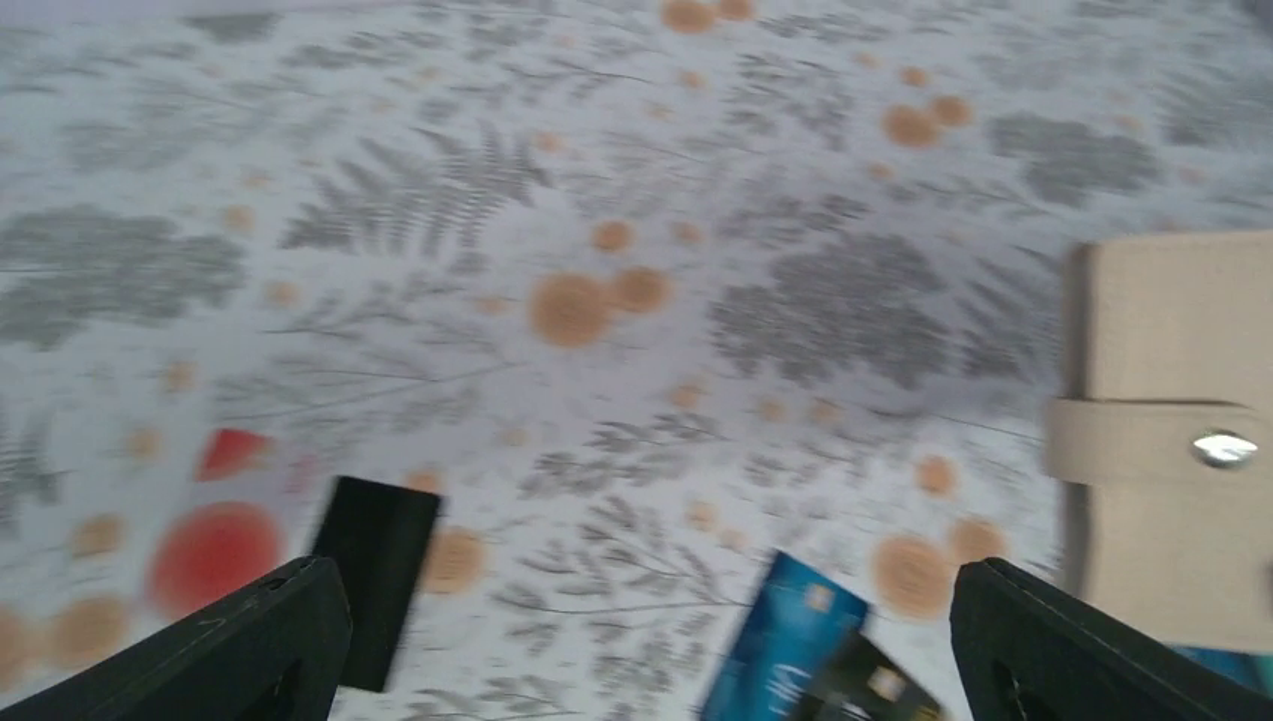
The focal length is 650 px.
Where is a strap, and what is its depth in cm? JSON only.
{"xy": [1120, 442], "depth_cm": 16.2}
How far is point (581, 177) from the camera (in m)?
0.400
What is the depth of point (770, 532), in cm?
31.7
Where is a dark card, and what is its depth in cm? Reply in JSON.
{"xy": [377, 521], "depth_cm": 29.8}
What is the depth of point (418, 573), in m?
0.290
